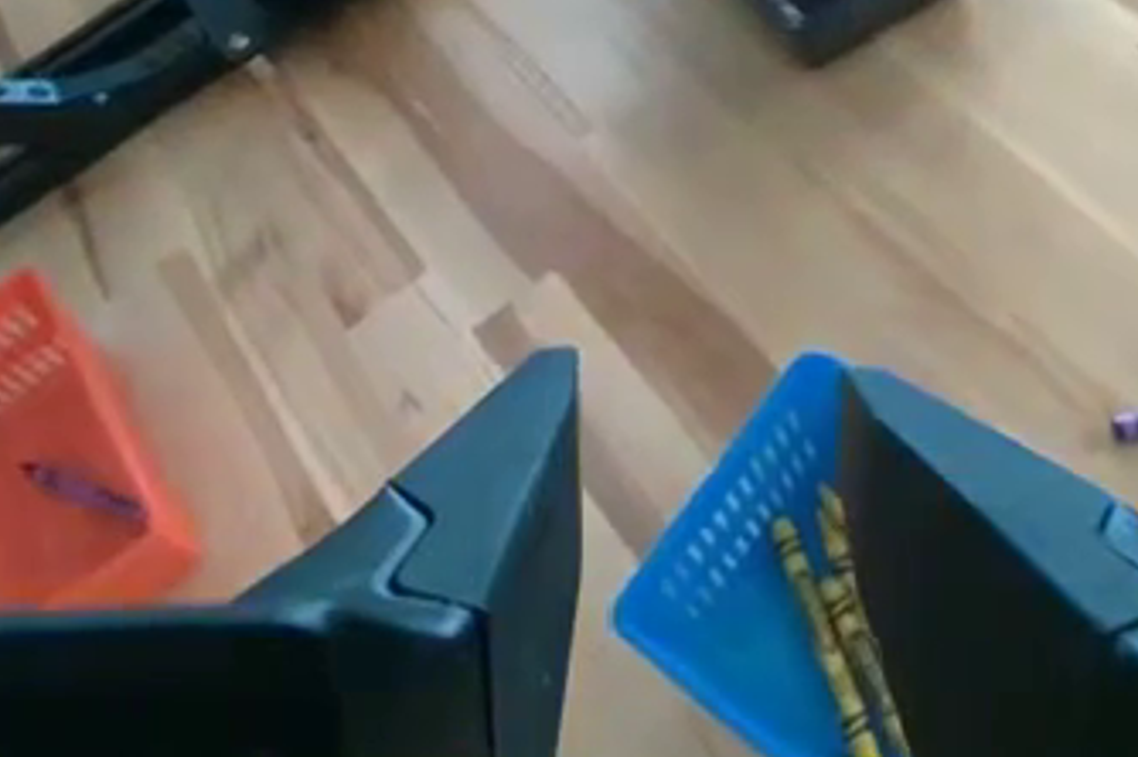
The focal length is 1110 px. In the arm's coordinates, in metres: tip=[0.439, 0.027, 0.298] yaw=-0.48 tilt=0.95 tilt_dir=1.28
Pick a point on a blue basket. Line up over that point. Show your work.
Blue basket: at (720, 574)
Going straight down, the gripper lands at: (903, 753)
Gap right in the image ~ -0.055 m
Gap up in the image ~ 0.057 m
Image right, in the arm's axes = (cos(yaw), sin(yaw)) = (cos(-0.48), sin(-0.48)) = (0.887, -0.462)
Image up, in the arm's axes = (-sin(yaw), cos(yaw)) = (0.462, 0.887)
Move = gap right * image right + gap up * image up = -0.055 * (0.887, -0.462) + 0.057 * (0.462, 0.887) = (-0.022, 0.076) m
New position = tip + move = (0.439, 0.027) + (-0.022, 0.076) = (0.417, 0.103) m
Length of the move = sqrt((-0.022)**2 + 0.076**2) = 0.079 m
Lined up before moving (within 0.02 m)? 0.079 >= 0.02, so no
